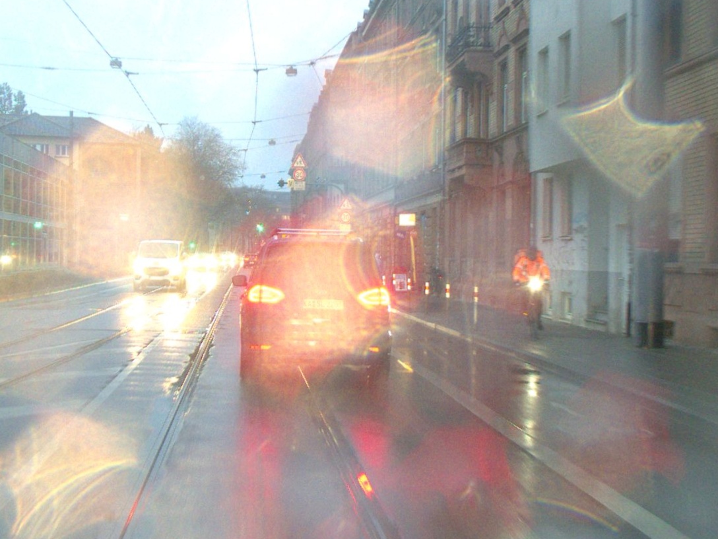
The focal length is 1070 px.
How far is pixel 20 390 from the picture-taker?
453 inches

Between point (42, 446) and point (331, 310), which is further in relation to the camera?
point (331, 310)

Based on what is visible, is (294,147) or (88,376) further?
(294,147)

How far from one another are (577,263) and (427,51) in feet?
73.9

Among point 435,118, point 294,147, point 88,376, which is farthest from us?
point 294,147

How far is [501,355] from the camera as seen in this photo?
21.5m

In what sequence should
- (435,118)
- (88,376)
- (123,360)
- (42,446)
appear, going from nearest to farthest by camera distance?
(42,446), (88,376), (123,360), (435,118)

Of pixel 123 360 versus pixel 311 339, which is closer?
pixel 311 339

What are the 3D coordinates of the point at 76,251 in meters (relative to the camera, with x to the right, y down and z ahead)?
(-20.78, -1.24, 77.31)

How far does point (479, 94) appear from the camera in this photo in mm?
35339

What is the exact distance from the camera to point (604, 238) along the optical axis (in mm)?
23614

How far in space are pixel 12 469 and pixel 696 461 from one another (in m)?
5.27

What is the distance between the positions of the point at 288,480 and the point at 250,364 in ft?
4.19

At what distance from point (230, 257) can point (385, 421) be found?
8.00ft

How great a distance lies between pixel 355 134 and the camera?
53.2 m

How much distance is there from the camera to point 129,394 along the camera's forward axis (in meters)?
11.5

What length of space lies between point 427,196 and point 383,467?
110ft

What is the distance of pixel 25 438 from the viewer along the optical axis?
28.3ft

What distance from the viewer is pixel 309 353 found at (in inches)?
467

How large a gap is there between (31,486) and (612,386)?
326 inches

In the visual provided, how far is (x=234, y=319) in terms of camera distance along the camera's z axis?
1184 cm

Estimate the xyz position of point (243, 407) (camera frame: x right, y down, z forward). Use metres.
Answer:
(-1.25, 1.42, 11.51)

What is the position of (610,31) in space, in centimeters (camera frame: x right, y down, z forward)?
(521, -470, 2228)
